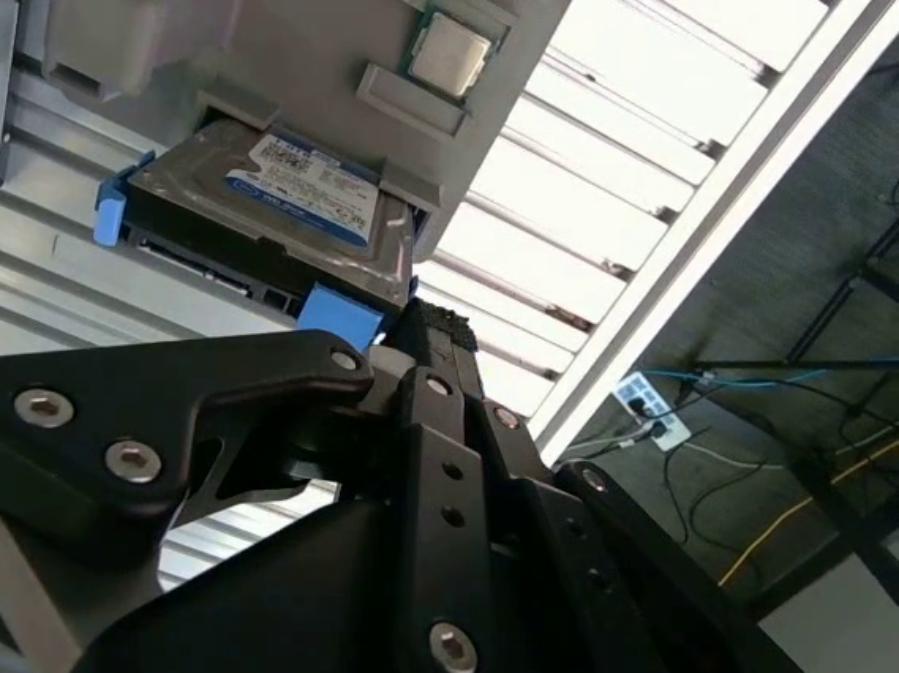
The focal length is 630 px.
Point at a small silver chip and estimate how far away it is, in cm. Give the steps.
Location: (451, 51)
Endpoints: (417, 39), (479, 70)
Apparent span = √((479 - 417)² + (70 - 39)²) = 69 px
Actual span ≈ 3.3 cm
Depth = focal length × actual span / apparent span = 630 × 3.3 / 69 = 30.1 cm
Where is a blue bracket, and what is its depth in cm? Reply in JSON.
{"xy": [111, 204], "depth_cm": 19.5}
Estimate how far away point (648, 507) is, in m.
1.568
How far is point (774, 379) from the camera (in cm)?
119.5
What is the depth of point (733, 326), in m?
1.298
